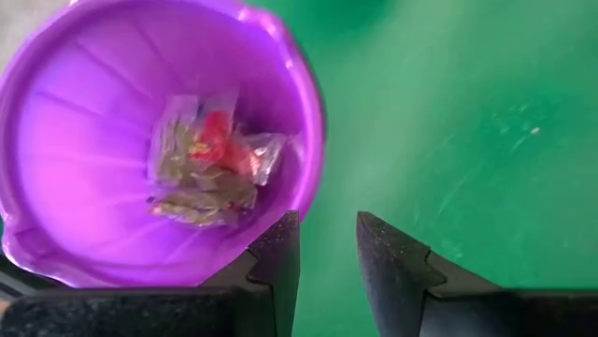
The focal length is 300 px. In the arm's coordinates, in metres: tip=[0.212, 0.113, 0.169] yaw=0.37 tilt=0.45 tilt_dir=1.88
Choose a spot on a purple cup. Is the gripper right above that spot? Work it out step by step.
Purple cup: pixel (103, 140)
Where the gripper would land: (308, 210)
Error right in the image ≈ -0.147 m
Error up in the image ≈ 0.052 m
Image right, in the arm's axes = (cos(yaw), sin(yaw)) = (cos(0.37), sin(0.37)) = (0.932, 0.362)
Image up, in the arm's axes = (-sin(yaw), cos(yaw)) = (-0.362, 0.932)
Move = error right × image right + error up × image up = -0.147 × (0.932, 0.362) + 0.052 × (-0.362, 0.932) = (-0.156, -0.005) m
Target = tip + move = (0.212, 0.113) + (-0.156, -0.005) = (0.056, 0.108) m
Distance to move = √((-0.156)² + (-0.005)²) = 0.156 m
Lined up (within 0.02 m)? 0.156 ≥ 0.02, so no
